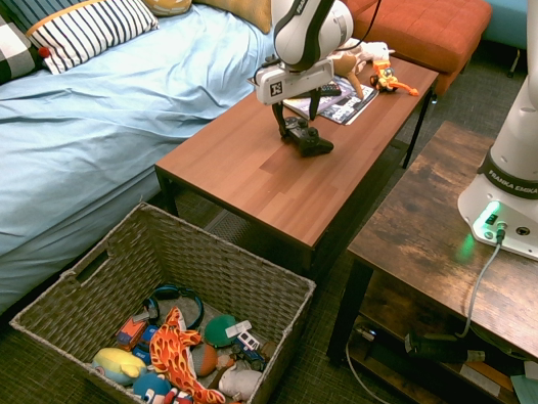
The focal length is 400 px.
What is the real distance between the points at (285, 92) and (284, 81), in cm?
2.7
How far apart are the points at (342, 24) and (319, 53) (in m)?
0.086
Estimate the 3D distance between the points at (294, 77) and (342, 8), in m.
0.198
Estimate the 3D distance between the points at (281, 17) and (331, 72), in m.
0.203
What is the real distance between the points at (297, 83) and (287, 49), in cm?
20.1
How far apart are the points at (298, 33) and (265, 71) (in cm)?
19.1
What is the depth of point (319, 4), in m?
0.666
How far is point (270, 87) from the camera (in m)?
0.898
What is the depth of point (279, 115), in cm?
97.2
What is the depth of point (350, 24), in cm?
79.0
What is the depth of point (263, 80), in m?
0.880
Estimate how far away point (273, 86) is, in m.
0.904
